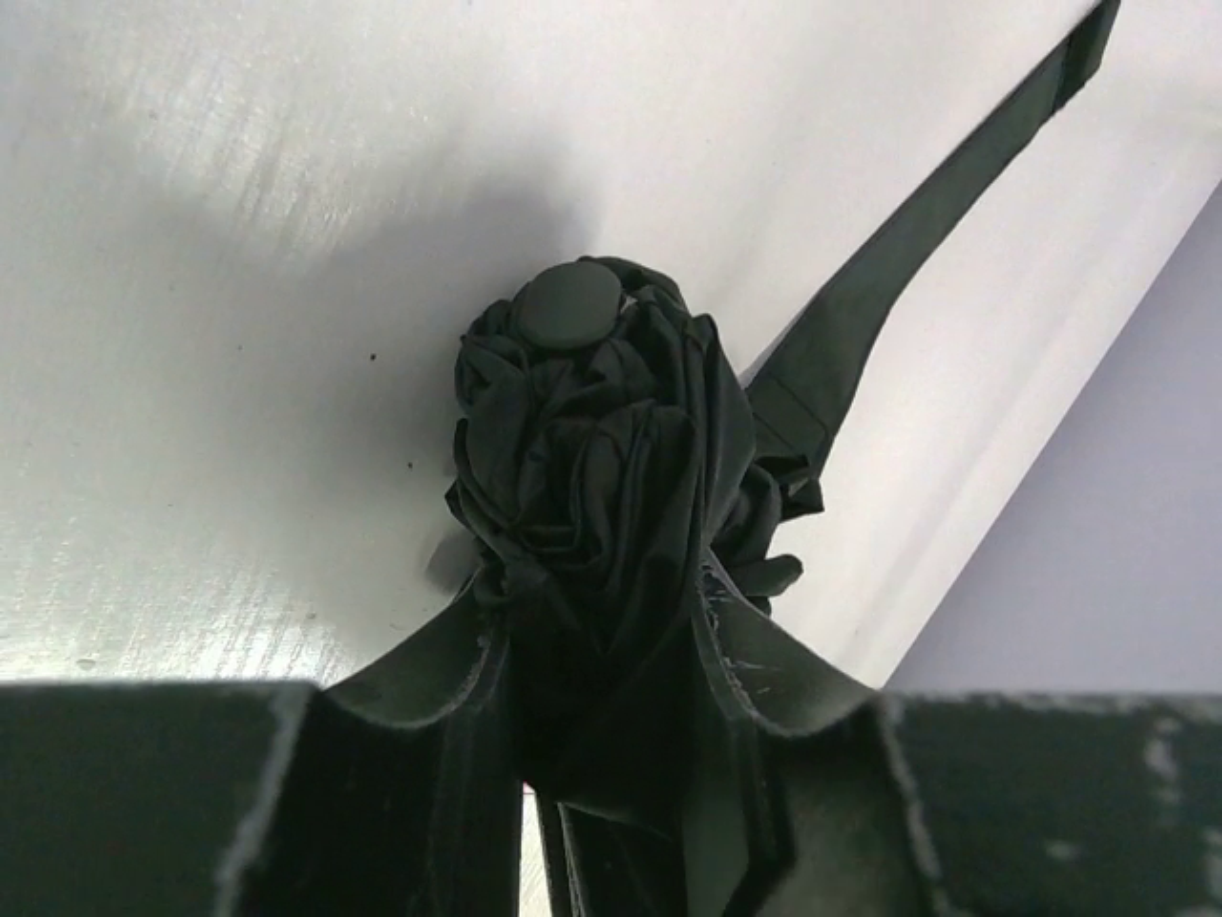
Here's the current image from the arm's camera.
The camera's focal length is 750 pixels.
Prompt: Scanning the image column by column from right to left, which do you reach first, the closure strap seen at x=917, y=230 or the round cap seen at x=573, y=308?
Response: the closure strap

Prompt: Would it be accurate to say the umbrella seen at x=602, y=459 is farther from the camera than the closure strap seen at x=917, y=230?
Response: no

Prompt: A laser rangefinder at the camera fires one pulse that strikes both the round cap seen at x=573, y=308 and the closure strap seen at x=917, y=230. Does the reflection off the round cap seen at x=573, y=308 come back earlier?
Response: yes

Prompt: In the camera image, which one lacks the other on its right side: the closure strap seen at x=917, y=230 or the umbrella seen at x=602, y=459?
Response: the closure strap

